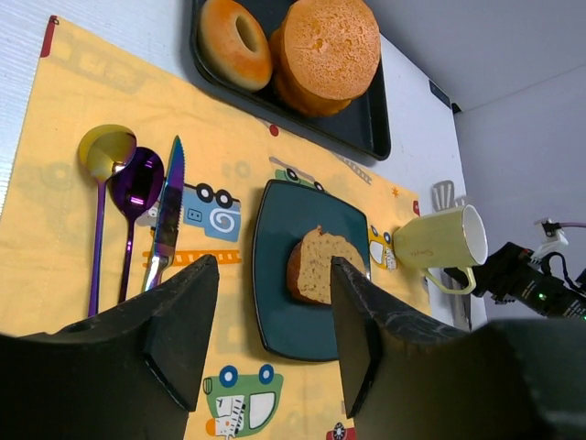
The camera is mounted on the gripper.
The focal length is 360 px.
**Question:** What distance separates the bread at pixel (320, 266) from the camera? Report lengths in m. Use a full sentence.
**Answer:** From the lens, the bread at pixel (320, 266) is about 0.375 metres away.

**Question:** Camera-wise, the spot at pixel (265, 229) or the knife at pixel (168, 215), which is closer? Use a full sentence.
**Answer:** In the depth comparison of the spot at pixel (265, 229) and the knife at pixel (168, 215), the closer one is the knife at pixel (168, 215).

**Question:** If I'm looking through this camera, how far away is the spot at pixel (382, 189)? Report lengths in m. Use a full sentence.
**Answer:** In camera coordinates, the spot at pixel (382, 189) has a depth of 0.556 metres.

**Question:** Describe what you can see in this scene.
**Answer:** A black gripper reaches over a table covered by a yellow mat with cartoon vehicles on it. Bread items sit on a dark tray and a dark plate, with shiny utensils to the left and a pale yellow mug on its side to the right. Part of another robot gripper shows at the right edge.

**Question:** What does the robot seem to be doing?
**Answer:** It seems to be picking up or placing a piece of bread at the plate.

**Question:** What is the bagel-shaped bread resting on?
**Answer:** the black tray

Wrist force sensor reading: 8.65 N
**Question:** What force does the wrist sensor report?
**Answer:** 8.65 N

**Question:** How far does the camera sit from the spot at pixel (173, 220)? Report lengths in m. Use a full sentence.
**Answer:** The z-distance from the camera to the spot at pixel (173, 220) is 0.306 metres.

